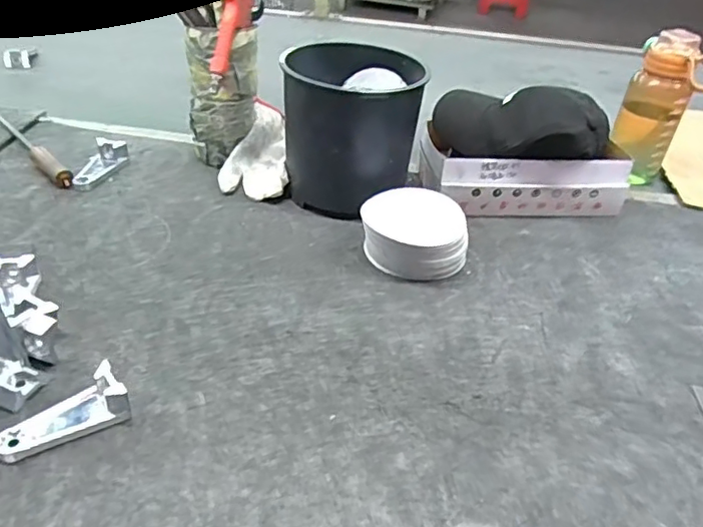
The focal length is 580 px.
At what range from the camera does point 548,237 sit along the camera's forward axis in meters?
0.768

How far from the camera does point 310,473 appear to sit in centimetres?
45.4

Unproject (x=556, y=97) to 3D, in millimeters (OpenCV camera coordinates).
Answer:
(262, -212, 749)

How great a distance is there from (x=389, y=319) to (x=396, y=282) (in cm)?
6.5

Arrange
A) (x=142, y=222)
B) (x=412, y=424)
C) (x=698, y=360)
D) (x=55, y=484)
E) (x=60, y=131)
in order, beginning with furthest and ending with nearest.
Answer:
(x=60, y=131) → (x=142, y=222) → (x=698, y=360) → (x=412, y=424) → (x=55, y=484)

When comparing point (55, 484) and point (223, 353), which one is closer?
point (55, 484)

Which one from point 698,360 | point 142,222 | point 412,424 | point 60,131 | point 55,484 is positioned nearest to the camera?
point 55,484

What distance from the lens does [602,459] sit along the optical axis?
1.616 ft

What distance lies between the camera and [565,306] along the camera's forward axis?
2.156 feet

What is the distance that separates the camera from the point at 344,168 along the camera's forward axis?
71.4 centimetres

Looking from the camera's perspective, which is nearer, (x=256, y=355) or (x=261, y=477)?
(x=261, y=477)

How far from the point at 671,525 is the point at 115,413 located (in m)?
0.444

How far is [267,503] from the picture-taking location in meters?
0.430

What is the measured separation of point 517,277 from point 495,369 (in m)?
0.163

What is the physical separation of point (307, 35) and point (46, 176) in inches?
33.98

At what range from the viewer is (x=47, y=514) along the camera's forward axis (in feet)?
1.346

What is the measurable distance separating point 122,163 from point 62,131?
16.7 cm

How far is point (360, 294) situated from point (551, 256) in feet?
0.860

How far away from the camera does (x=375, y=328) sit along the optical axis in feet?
1.960

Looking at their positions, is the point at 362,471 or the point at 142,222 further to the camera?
the point at 142,222

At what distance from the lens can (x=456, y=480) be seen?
46.1cm

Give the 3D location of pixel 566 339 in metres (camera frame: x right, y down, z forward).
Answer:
(0.224, 0.079, 0.611)

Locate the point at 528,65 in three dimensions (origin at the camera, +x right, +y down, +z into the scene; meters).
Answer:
(0.444, -0.497, 1.470)
